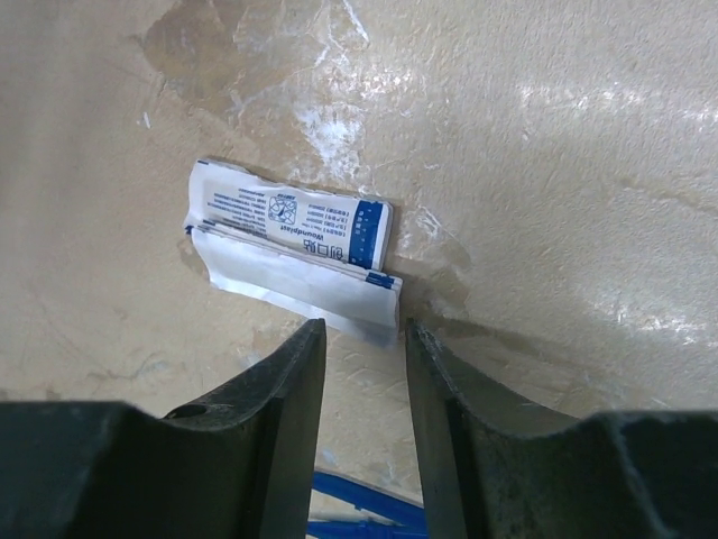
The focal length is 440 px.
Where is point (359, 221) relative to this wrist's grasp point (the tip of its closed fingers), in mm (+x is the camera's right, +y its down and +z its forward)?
(-1, -36, 0)

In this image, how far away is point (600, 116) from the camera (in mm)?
122

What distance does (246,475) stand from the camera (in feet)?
0.204

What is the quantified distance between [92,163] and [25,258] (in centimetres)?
8.4

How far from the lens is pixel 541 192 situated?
0.435ft

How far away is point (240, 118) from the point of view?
167 millimetres

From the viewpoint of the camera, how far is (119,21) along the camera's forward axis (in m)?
0.179

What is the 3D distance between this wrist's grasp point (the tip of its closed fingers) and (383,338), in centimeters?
1.6

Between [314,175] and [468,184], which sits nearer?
[468,184]

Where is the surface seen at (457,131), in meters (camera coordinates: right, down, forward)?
(0.028, -0.045, 0.138)

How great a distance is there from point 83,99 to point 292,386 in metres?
0.183

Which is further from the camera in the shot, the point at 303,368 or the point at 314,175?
the point at 314,175

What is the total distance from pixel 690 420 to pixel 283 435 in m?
0.071

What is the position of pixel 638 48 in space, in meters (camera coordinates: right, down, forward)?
(0.072, -0.060, 0.115)

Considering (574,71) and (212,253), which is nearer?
(574,71)

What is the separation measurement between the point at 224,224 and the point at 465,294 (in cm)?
9.5

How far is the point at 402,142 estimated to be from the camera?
14.5cm

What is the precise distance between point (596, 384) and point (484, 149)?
8.2 cm

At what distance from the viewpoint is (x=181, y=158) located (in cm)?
18.3

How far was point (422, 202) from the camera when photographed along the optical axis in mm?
148

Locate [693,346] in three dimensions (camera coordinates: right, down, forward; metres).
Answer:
(0.094, 0.020, 0.126)

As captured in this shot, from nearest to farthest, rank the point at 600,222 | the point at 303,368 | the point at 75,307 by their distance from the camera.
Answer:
the point at 303,368
the point at 600,222
the point at 75,307

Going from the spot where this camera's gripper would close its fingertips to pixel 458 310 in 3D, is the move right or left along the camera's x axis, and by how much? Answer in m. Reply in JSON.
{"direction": "right", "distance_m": 0.032}

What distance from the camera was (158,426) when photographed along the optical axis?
41 mm

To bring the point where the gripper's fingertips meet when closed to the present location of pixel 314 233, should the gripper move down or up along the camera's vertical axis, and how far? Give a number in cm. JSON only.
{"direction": "up", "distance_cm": 3.3}

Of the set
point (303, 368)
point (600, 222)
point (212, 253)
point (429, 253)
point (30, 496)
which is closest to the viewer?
point (30, 496)

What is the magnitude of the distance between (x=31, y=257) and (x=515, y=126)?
25.4 centimetres
